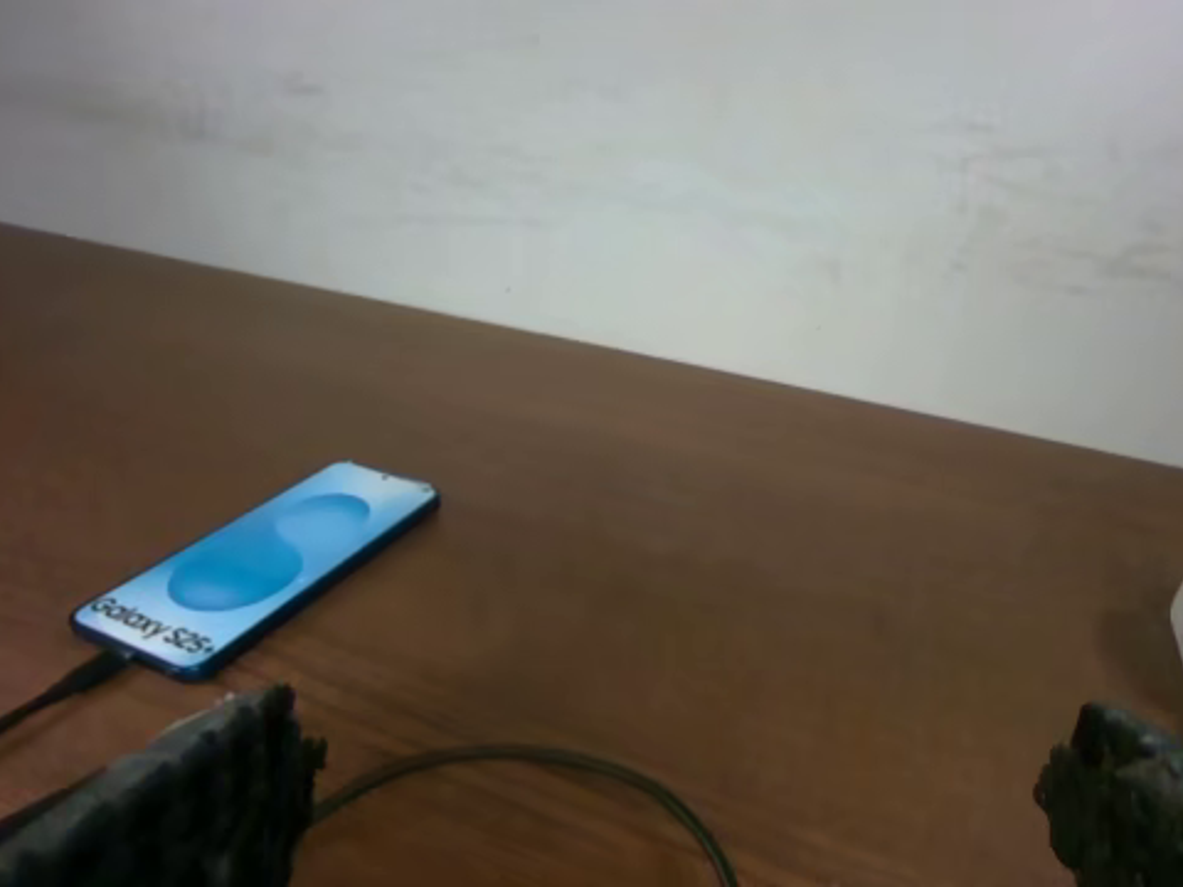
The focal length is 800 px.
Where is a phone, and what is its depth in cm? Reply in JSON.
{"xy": [200, 604], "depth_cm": 34.7}
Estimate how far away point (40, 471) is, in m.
0.435
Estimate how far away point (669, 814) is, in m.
0.284
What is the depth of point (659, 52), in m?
0.563
